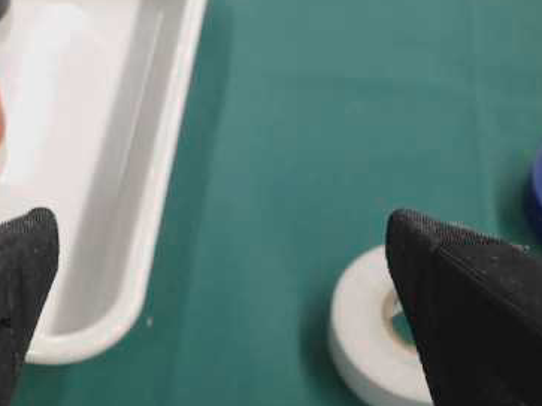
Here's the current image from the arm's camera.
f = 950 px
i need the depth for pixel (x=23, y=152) 44.2 centimeters
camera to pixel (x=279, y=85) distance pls 48.4 centimeters
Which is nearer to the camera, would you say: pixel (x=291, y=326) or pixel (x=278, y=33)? pixel (x=291, y=326)
